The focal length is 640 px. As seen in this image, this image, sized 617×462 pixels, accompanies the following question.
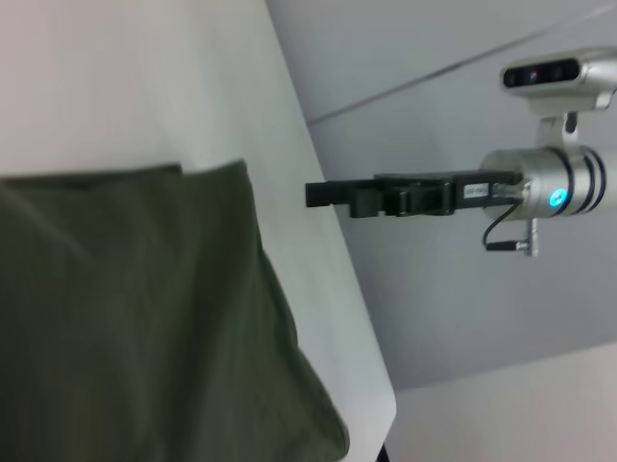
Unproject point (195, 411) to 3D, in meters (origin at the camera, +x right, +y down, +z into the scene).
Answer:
(-0.051, 0.082, 0.293)

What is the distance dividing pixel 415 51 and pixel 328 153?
0.545 ft

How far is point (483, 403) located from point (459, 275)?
5.134ft

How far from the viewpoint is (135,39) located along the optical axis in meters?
0.46

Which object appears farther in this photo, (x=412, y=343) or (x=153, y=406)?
(x=412, y=343)

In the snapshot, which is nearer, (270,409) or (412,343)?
(270,409)

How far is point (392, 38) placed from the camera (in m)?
0.80

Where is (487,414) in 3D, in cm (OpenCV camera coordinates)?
(61.7, 63.7, 223.1)

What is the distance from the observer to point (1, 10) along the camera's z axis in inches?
13.10

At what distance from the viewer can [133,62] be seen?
0.45 metres

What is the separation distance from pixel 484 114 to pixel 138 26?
1.507 ft

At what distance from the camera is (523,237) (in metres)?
0.79

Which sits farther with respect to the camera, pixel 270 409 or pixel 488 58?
pixel 488 58

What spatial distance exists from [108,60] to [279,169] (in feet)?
0.91

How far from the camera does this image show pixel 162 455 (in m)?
0.28

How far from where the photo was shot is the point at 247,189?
1.280ft

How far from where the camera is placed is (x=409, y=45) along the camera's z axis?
800 millimetres

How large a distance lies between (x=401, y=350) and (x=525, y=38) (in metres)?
0.42

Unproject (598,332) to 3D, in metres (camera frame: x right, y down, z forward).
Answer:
(0.349, 0.123, 0.780)

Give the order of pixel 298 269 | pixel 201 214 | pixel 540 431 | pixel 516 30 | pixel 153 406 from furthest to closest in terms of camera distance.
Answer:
pixel 540 431 → pixel 516 30 → pixel 298 269 → pixel 201 214 → pixel 153 406

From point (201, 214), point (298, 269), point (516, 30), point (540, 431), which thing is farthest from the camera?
point (540, 431)

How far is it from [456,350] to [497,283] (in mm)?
104

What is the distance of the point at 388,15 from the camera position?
802mm
